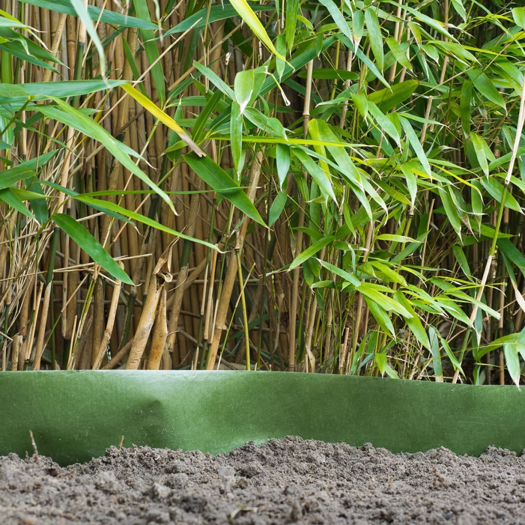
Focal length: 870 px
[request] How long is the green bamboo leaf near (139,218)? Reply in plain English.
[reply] Taking its longest dimension, the green bamboo leaf near (139,218) measures about 162 millimeters.
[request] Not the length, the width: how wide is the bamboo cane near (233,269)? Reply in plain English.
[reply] The width of the bamboo cane near (233,269) is 12 millimeters.
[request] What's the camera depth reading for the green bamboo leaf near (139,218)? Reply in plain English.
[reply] The distance between the lens and the green bamboo leaf near (139,218) is 930 millimeters.
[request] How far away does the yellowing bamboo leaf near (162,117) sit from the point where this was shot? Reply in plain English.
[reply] From where the picture was taken, the yellowing bamboo leaf near (162,117) is about 865 millimeters away.
